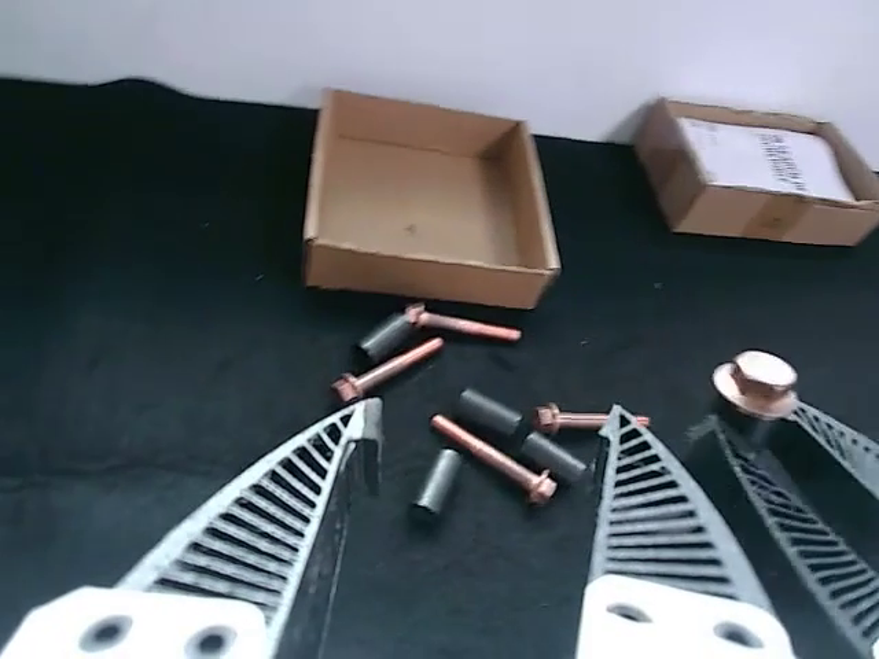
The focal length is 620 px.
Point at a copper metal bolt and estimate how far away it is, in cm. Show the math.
Position in the image: (419, 316)
Edge pixels: (406, 311), (517, 340)
Size in pixels = sqrt((517 - 406)^2 + (340 - 311)^2) = 115 px
Physical size ≈ 7.3 cm
Depth = focal length * physical size / size in pixels = 620 * 7.3 / 115 = 39.4 cm
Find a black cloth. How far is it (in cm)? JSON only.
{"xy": [169, 349], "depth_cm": 33.6}
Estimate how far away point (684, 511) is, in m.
0.10
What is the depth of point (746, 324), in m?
0.44
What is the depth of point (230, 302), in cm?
36.3
